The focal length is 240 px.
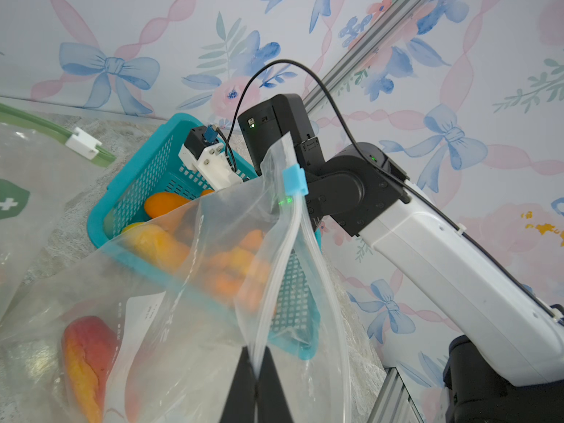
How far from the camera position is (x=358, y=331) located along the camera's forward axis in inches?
25.90

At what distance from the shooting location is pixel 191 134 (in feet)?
0.968

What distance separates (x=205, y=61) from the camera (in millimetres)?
458

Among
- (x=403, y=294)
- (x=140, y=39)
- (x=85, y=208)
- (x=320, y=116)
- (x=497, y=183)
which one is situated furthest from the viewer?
(x=320, y=116)

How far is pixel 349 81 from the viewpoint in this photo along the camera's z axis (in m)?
0.688

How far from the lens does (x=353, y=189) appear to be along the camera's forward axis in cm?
22.4

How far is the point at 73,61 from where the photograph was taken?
13.21 inches

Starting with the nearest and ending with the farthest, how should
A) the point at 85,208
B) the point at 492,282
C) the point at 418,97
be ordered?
the point at 492,282 → the point at 85,208 → the point at 418,97

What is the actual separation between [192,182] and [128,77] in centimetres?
19.7

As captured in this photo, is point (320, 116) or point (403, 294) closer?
point (403, 294)

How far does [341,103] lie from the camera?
2.313 feet

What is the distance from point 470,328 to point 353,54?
24.65 inches

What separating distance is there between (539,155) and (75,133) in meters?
0.713

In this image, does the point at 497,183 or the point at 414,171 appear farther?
the point at 414,171

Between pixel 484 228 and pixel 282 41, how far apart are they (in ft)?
1.860

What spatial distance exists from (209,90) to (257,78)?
0.119 m

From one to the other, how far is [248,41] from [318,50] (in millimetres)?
196

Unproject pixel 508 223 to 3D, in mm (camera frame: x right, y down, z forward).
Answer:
(458, 23, 549)

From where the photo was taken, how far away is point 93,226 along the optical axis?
229 mm

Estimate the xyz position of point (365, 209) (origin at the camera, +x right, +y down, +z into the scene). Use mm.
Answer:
(74, -2, 231)

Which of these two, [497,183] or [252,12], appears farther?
[497,183]

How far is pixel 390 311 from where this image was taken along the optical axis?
2.290 feet

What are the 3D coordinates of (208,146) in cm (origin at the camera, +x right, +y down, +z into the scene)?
(-9.3, -7.5, 29.7)
